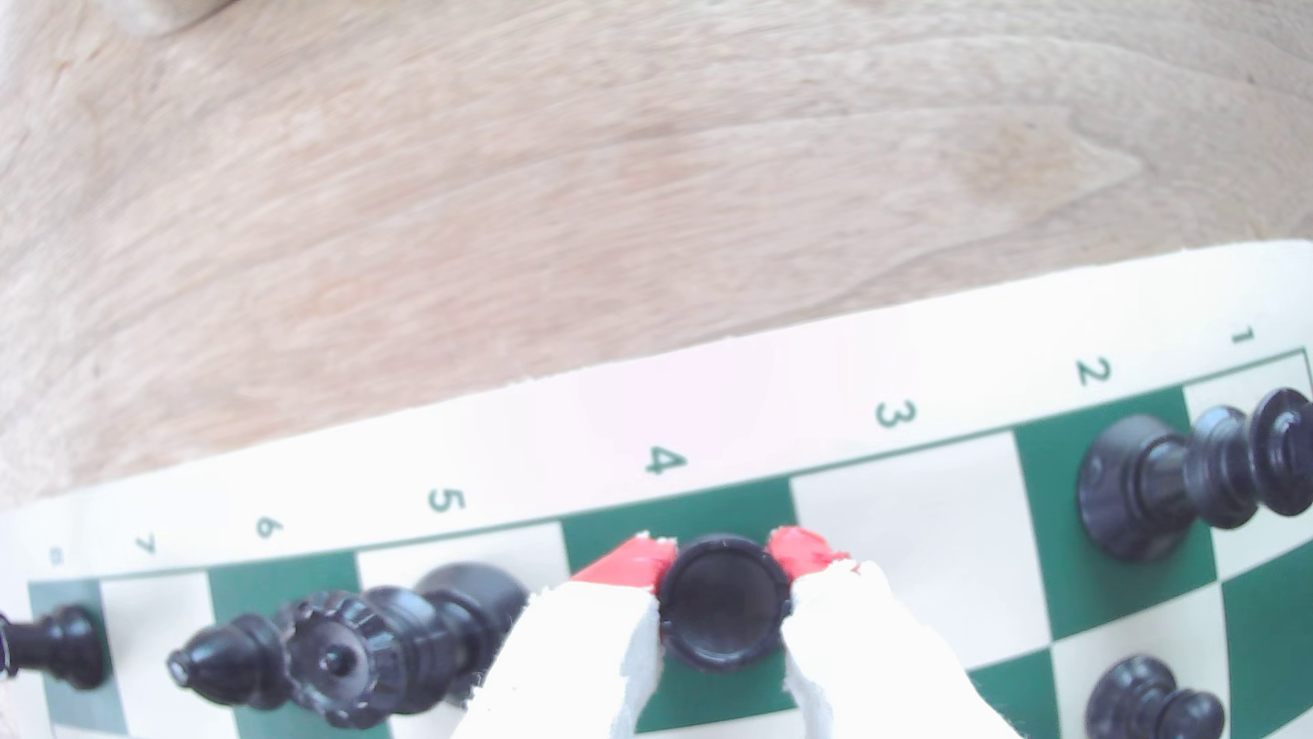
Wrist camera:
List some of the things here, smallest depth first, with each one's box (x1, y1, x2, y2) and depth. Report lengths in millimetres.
black pawn chess piece: [276, 563, 527, 729], 81 mm
black pawn chess piece: [167, 614, 291, 710], 99 mm
black pawn chess piece: [658, 534, 791, 672], 110 mm
black pawn chess piece: [1078, 389, 1313, 561], 112 mm
green white chessboard mat: [0, 242, 1313, 739], 131 mm

